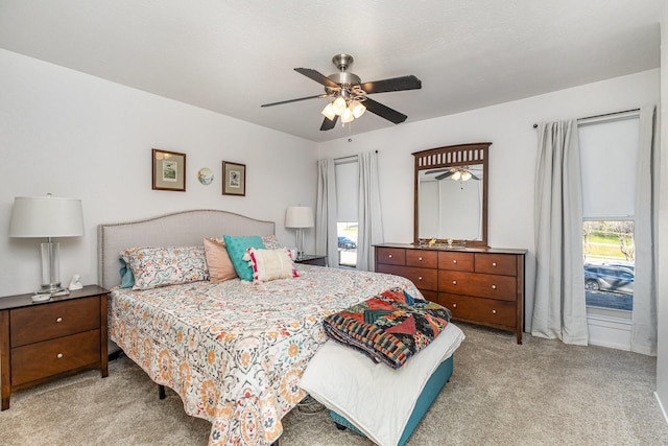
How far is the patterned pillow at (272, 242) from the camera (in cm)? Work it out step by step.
Opposite edges: (265, 247), (285, 246)
Actual span ≈ 23.6 cm
Span in pixels = sqrt((285 - 265)^2 + (247 - 246)^2) = 20 px
Focal length ≈ 310 px
Distance from the camera = focal length * actual span / span in pixels = 310 * 23.6 / 20 = 365.8 cm
